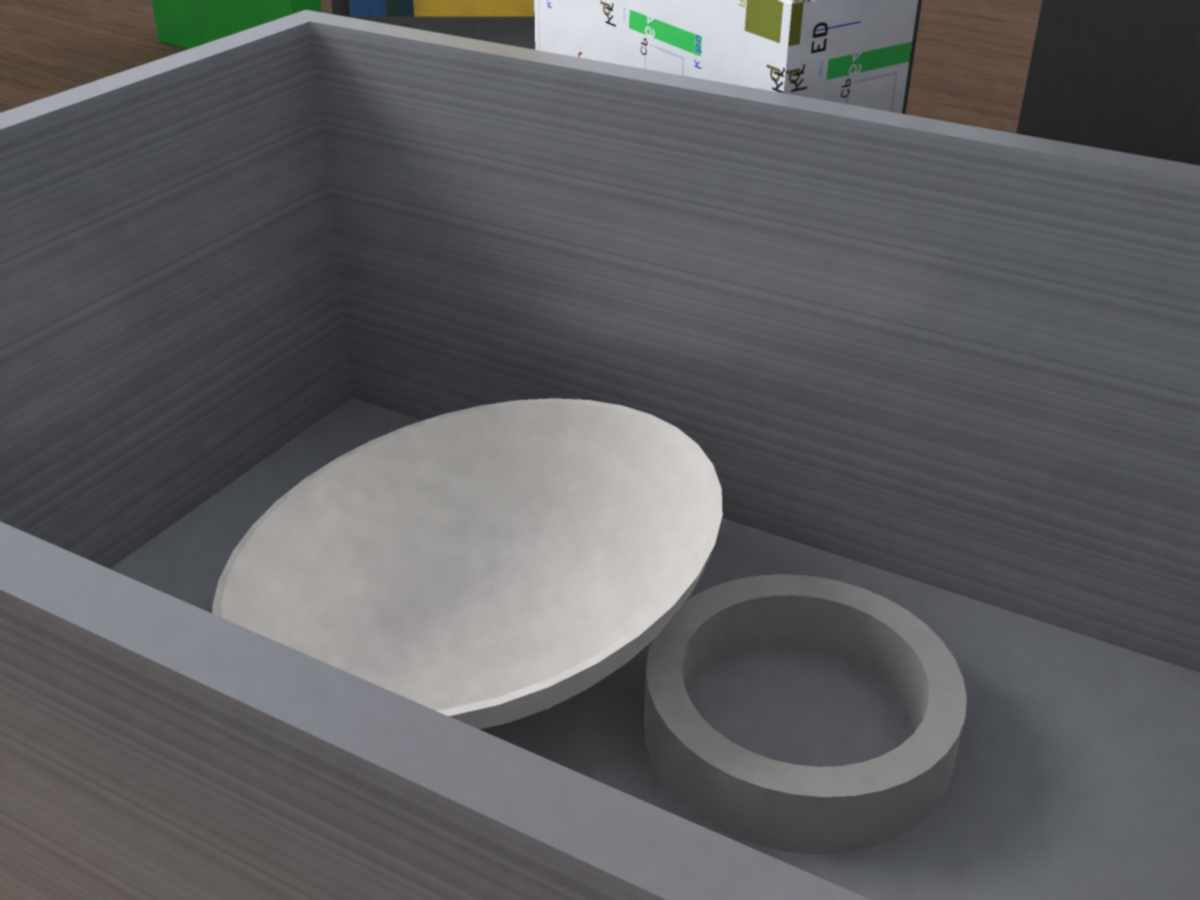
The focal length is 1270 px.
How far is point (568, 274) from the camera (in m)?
0.482
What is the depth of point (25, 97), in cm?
310.0
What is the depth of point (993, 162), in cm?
38.2
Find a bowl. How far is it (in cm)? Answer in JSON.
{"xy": [484, 554], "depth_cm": 46.5}
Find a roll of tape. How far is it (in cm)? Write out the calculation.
Location: (786, 790)
Opposite edges: (645, 698), (961, 730)
Size in the image = √((961 − 645)² + (730 − 698)²) = 318 px
Physical size ≈ 9.4 cm
Distance = focal length × physical size / size in the image = 1270 × 9.4 / 318 = 37.5 cm
